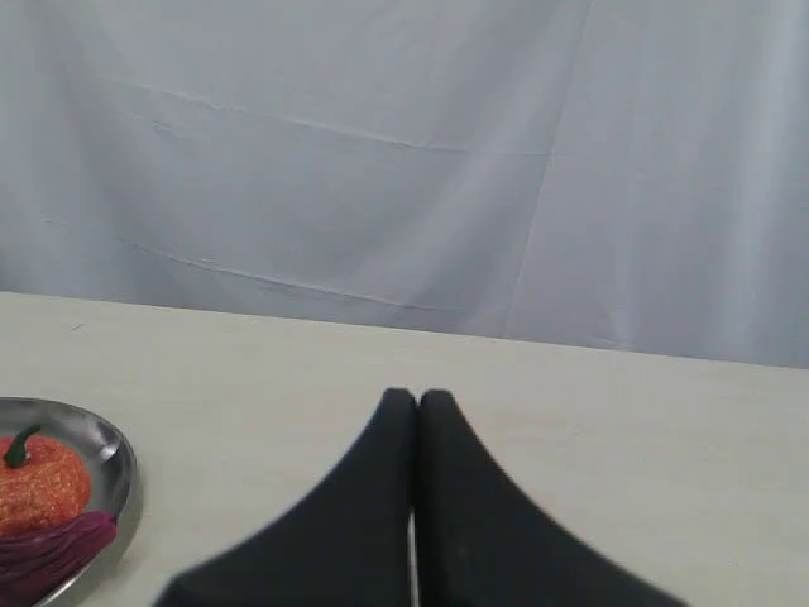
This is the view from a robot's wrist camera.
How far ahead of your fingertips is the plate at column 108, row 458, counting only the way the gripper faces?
27.3 centimeters.
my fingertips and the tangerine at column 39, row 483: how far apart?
33.3 centimeters.
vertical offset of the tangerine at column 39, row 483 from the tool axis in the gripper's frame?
Down: 16.4 centimeters.
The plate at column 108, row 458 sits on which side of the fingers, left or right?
Left.
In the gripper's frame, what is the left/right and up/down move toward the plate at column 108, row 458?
Left: 20.7 centimeters, down: 20.1 centimeters.
